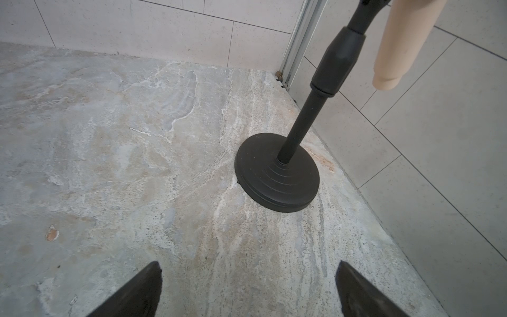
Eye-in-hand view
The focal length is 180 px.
The along-axis distance from the fingertips to the black stand @ [277, 172] works out to 0.141 m.
In tool coordinates, the vertical delta from the gripper's pointing axis to the beige cylinder @ [414, 14] is 0.124 m up.
Depth-wise, along the approach, the beige cylinder @ [414, 14] lies in front of the fingers by 0.106 m.
The sideways correction needed to align the end effector with the black stand @ [277, 172] is 0.039 m to the right.
Aligning the TCP with the beige cylinder @ [414, 14] requires a shift to the right.
